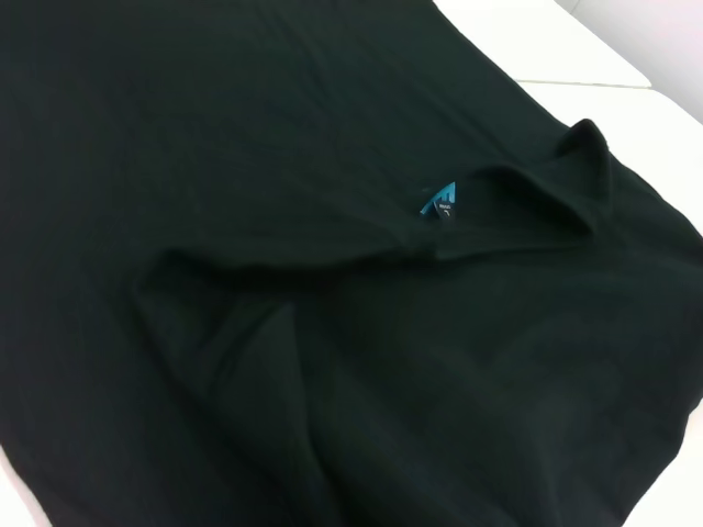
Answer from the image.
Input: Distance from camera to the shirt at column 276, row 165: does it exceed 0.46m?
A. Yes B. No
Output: B
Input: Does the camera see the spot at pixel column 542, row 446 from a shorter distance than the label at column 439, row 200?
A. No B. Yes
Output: B
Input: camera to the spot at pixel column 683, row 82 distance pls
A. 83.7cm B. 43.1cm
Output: A
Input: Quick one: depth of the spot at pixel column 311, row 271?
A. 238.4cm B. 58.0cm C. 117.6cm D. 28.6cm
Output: D
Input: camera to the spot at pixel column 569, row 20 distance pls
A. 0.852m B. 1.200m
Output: A
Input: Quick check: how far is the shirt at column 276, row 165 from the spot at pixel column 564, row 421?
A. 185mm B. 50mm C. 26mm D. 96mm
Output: A
